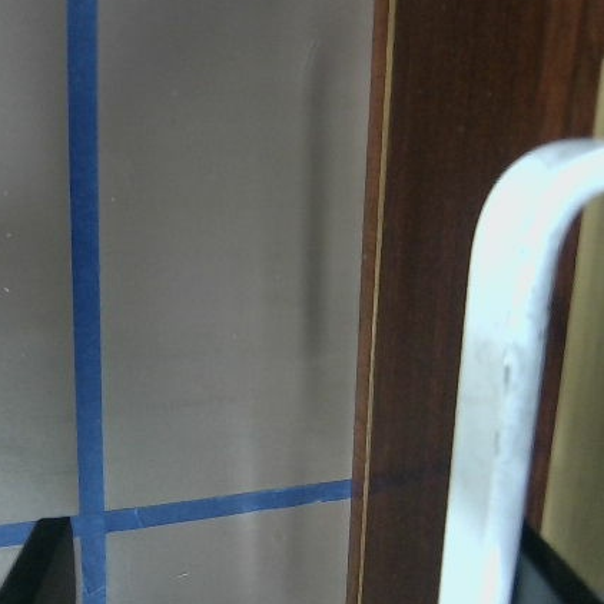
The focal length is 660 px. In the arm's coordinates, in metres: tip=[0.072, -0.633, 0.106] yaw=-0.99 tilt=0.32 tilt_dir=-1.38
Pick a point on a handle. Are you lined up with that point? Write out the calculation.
Handle: pixel (501, 375)
Going straight down, the gripper lands at: (169, 374)
Gap right in the picture ≈ 0.038 m
Gap up in the picture ≈ 0.045 m
Picture right, in the arm's axes = (cos(yaw), sin(yaw)) = (cos(-0.99), sin(-0.99)) = (0.549, -0.836)
Picture up, in the arm's axes = (-sin(yaw), cos(yaw)) = (0.836, 0.549)
Move = gap right × picture right + gap up × picture up = 0.038 × (0.549, -0.836) + 0.045 × (0.836, 0.549) = (0.058, -0.007) m
Target = tip + move = (0.072, -0.633) + (0.058, -0.007) = (0.130, -0.640) m
Distance to move = √(0.058² + (-0.007)²) = 0.058 m
Lined up (within 0.02 m)? 0.058 ≥ 0.02, so no
